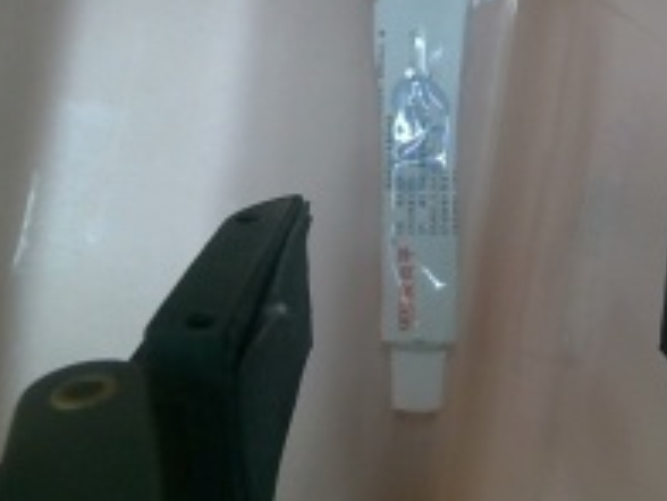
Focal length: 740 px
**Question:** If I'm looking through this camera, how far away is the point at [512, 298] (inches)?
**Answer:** 7.9 in, roughly.

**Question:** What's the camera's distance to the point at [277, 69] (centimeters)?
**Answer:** The depth is 20.4 cm.

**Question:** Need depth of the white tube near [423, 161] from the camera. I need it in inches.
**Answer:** I'd say 7.8 in.

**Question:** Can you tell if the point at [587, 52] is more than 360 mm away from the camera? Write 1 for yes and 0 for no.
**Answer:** 0

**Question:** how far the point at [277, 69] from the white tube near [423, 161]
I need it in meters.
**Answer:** I get 0.048 m.

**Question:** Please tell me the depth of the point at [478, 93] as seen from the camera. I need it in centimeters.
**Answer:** The point at [478, 93] sits about 21.0 cm away.

